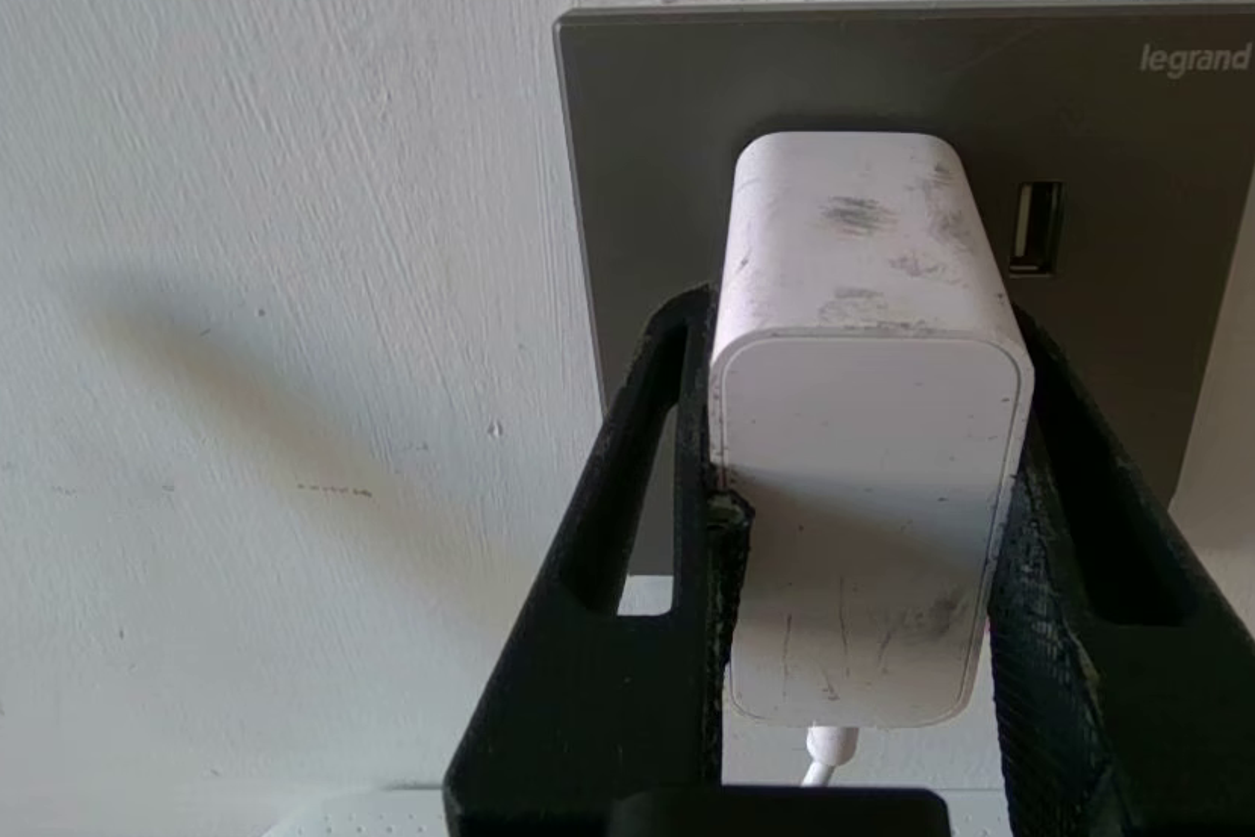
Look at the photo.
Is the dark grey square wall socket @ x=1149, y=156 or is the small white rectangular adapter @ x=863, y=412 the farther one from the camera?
the dark grey square wall socket

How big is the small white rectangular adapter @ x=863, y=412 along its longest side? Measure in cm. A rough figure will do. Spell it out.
seven centimetres

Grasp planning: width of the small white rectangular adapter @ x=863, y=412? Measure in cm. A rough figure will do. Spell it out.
three centimetres

